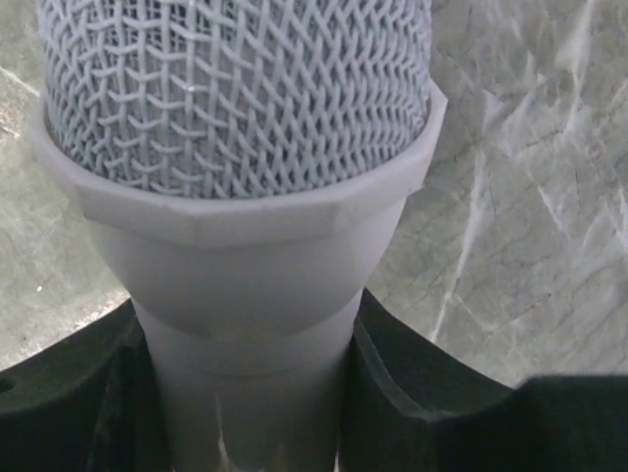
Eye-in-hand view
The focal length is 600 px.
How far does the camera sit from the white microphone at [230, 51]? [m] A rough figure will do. The white microphone at [230, 51] sits about 0.06 metres away.
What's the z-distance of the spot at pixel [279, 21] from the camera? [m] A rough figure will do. Approximately 0.06 metres.
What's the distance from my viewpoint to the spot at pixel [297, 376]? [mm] Close to 94 millimetres.
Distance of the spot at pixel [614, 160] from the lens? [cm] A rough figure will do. Looks like 17 centimetres.
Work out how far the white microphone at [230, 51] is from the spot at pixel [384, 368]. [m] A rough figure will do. Roughly 0.05 metres in a straight line.
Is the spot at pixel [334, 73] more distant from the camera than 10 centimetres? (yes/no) No.
